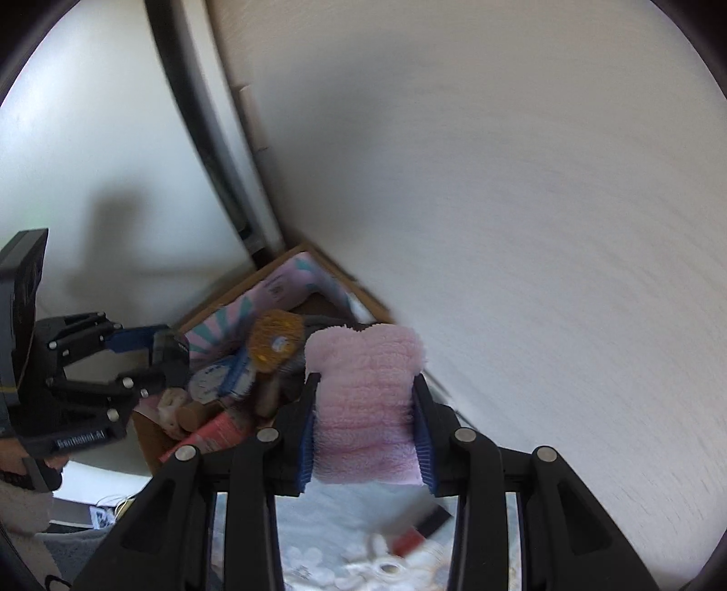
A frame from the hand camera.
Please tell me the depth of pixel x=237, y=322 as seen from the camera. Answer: 33 centimeters.
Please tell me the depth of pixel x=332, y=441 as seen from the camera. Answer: 9 centimeters.
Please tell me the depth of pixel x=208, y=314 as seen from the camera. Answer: 30 centimeters.
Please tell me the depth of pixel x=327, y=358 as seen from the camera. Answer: 12 centimeters.
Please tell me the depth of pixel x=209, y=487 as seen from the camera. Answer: 6 centimeters.
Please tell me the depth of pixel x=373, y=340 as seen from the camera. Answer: 13 centimeters.
